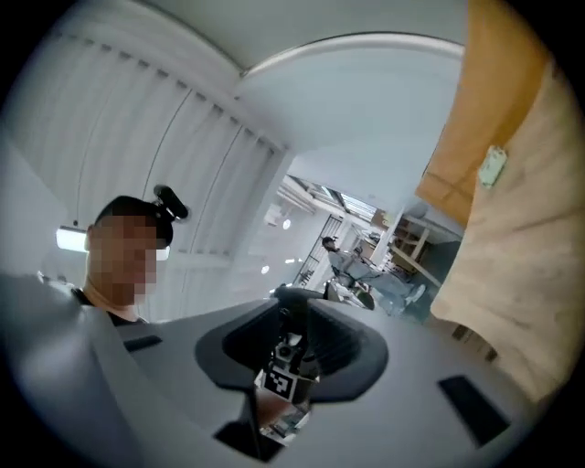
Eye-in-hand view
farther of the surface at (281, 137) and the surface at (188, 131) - The surface at (281, 137)
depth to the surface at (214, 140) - 1.29 m
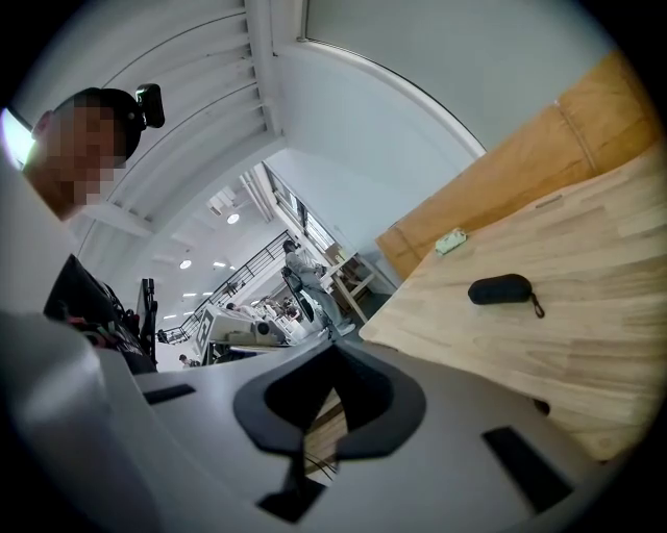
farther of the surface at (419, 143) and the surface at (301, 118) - The surface at (301, 118)
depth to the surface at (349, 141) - 1.00 m
